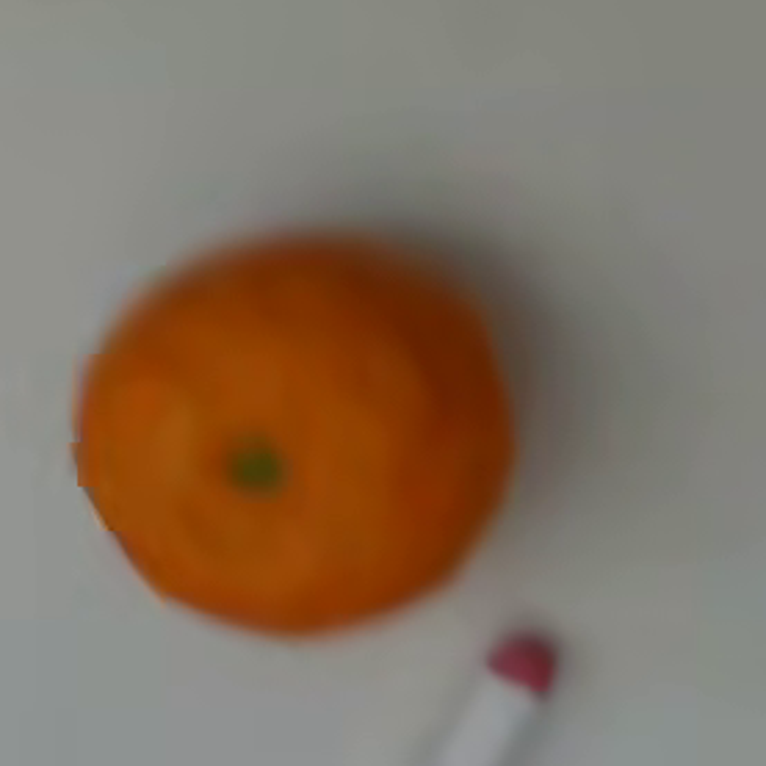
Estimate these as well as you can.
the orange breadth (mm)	71
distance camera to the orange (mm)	255
